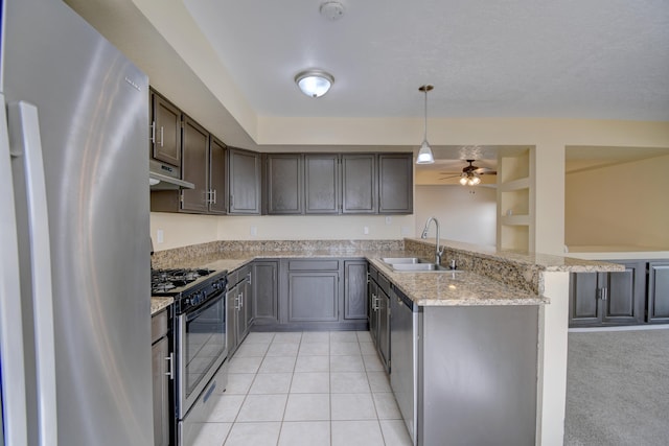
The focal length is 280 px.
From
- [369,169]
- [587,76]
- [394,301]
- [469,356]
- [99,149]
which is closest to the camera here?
[99,149]

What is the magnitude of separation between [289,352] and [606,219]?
539cm

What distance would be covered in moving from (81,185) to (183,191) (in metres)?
1.69

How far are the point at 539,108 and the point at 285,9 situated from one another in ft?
9.32

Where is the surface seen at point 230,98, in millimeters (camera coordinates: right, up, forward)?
(-878, 1050, 2332)

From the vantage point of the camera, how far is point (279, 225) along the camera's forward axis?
388 centimetres

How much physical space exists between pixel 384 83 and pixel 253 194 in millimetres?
2033

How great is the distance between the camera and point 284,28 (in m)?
1.78

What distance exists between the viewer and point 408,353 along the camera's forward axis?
160 centimetres

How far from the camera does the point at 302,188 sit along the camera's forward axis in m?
3.61

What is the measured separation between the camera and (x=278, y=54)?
2.05 metres

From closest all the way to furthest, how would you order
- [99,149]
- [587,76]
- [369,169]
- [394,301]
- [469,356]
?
[99,149], [469,356], [394,301], [587,76], [369,169]

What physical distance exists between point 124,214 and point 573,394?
3.06 meters

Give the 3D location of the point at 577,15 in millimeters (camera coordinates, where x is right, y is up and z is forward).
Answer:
(1466, 1255, 1667)

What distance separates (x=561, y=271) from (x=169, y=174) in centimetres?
253

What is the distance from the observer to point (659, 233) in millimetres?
3814

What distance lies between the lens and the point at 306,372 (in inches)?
94.0

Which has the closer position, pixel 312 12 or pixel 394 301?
pixel 312 12

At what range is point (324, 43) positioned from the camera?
1.91 metres

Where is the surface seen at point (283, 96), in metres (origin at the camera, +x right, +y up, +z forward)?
(-0.50, 1.24, 2.72)

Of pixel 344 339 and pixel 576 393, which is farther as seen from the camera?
pixel 344 339

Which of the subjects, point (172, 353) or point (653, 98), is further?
point (653, 98)

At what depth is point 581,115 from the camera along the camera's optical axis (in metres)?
3.18
